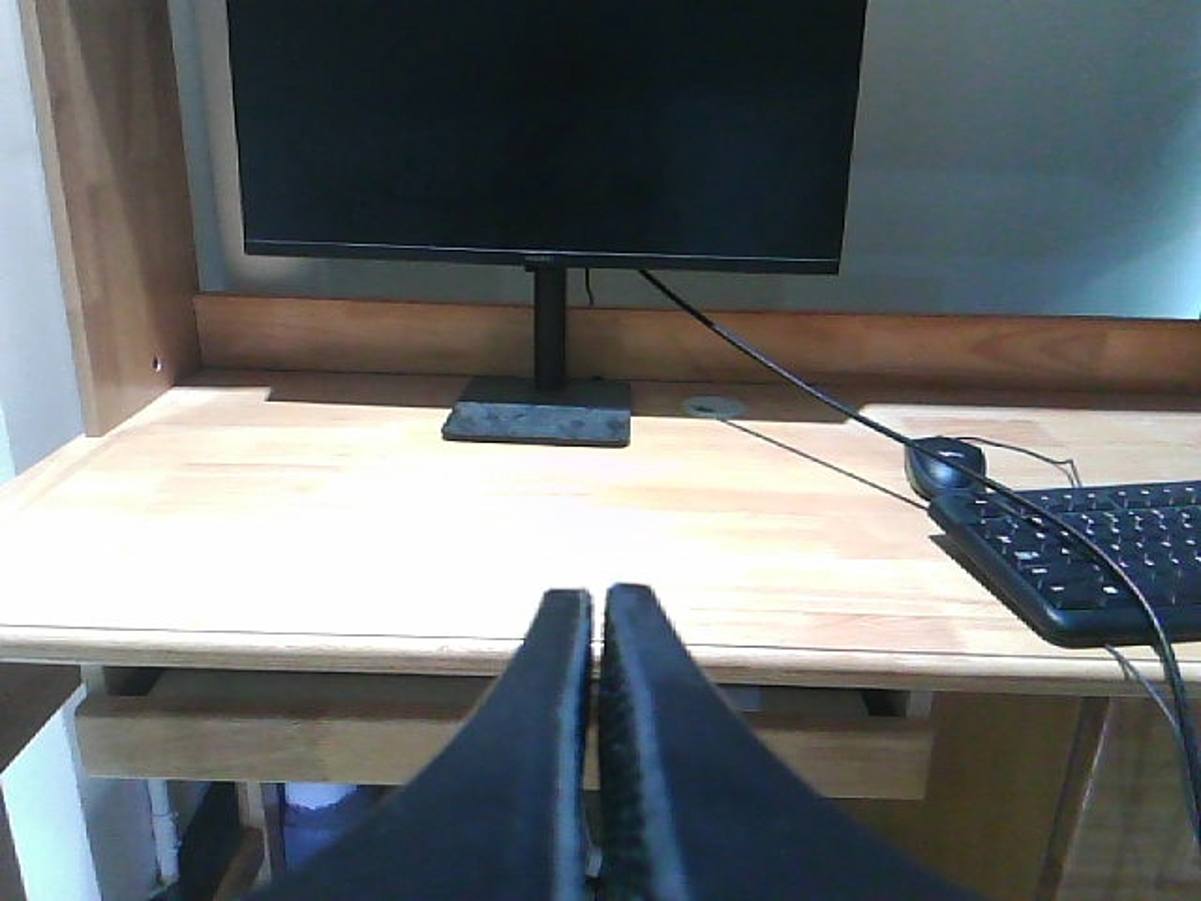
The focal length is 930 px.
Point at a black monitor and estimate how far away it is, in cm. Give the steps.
Pixel: (545, 134)
Edges: (243, 223), (843, 223)
Apparent span = 843 - 243 = 600 px
True span ≈ 52.9 cm
Depth = focal length × true span / apparent span = 930 × 52.9 / 600 = 82.0 cm
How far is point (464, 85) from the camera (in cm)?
79.3
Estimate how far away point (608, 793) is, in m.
0.103
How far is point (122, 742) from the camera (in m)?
0.566
